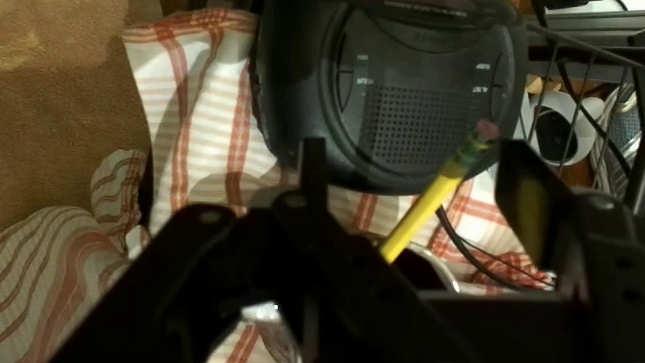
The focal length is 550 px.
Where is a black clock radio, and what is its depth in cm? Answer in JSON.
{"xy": [388, 55], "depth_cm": 23.6}
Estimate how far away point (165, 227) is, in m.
0.11
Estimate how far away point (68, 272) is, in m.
0.34
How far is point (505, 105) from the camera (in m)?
0.27
